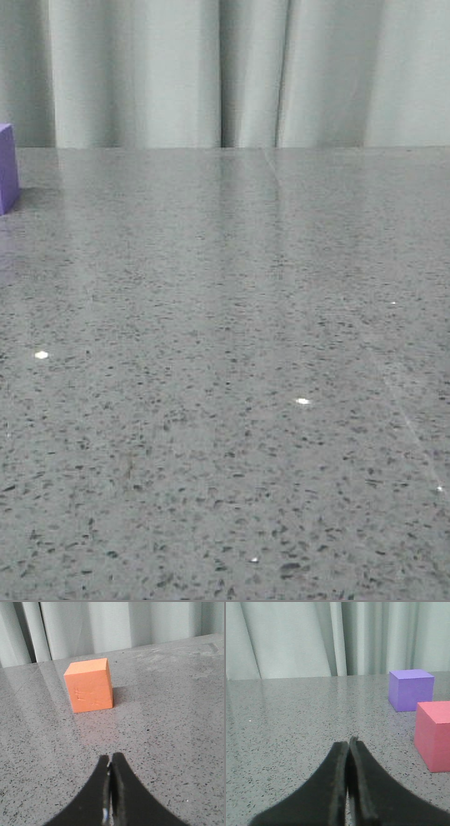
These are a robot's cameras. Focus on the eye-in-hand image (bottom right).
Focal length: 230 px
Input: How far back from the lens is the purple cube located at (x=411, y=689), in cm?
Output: The distance from the camera to the purple cube located at (x=411, y=689) is 37.6 cm.
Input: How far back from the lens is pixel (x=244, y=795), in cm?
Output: The distance from the camera to pixel (x=244, y=795) is 23.0 cm.
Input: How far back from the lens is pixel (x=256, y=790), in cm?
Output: The distance from the camera to pixel (x=256, y=790) is 23.6 cm.
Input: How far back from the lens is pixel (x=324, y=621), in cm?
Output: The distance from the camera to pixel (x=324, y=621) is 58.3 cm.
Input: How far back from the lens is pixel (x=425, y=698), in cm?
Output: The distance from the camera to pixel (x=425, y=698) is 38.3 cm.
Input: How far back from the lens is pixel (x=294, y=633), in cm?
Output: The distance from the camera to pixel (x=294, y=633) is 58.6 cm.
